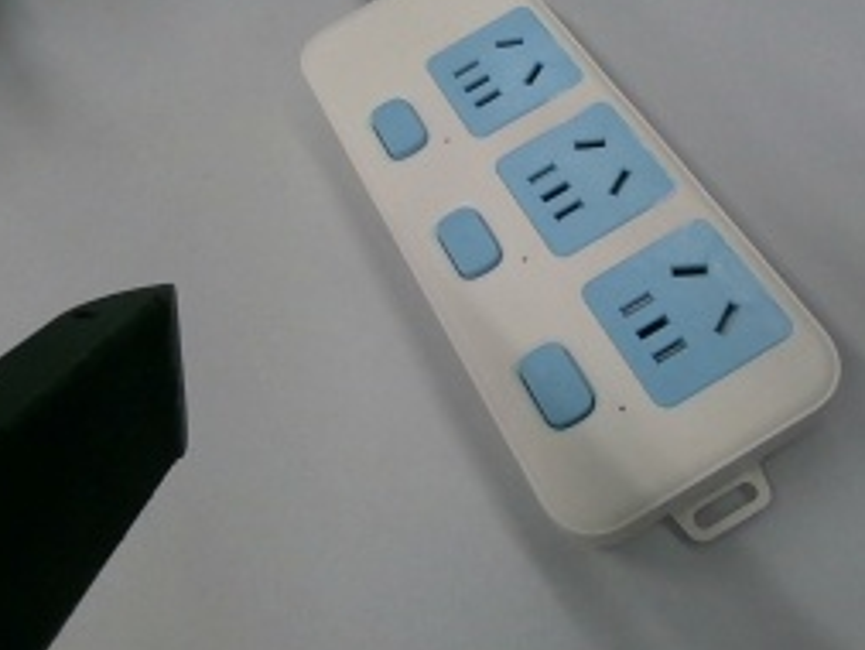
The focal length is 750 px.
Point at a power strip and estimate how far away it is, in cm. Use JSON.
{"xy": [651, 357], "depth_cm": 16.1}
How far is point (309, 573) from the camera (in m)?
0.187
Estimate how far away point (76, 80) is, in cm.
29.0
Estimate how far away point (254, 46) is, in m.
0.275
